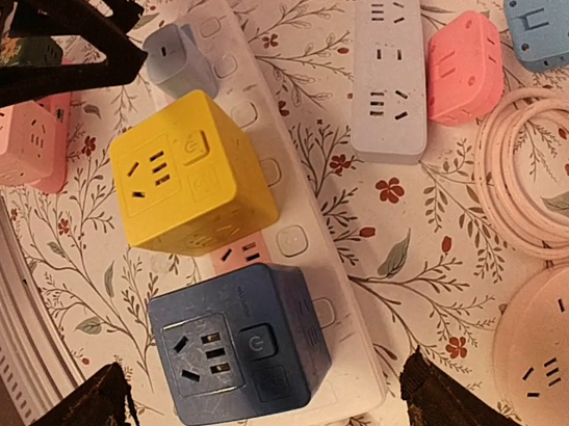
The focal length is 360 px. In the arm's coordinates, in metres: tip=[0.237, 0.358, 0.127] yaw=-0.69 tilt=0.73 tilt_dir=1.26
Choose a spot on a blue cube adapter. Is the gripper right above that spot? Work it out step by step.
Blue cube adapter: at (239, 346)
Where the gripper would land: (291, 362)
Gap right in the image ~ -0.019 m
Gap up in the image ~ 0.006 m
Image right, in the arm's axes = (cos(yaw), sin(yaw)) = (cos(-0.69), sin(-0.69)) = (0.771, -0.637)
Image up, in the arm's axes = (-sin(yaw), cos(yaw)) = (0.637, 0.771)
Move = gap right * image right + gap up * image up = -0.019 * (0.771, -0.637) + 0.006 * (0.637, 0.771) = (-0.011, 0.017) m
Goal = tip + move = (0.237, 0.358) + (-0.011, 0.017) = (0.226, 0.375) m
Length of the move = sqrt((-0.011)**2 + 0.017**2) = 0.02025 m
Lined up (within 0.02 m)? 0.02025 >= 0.02, so no
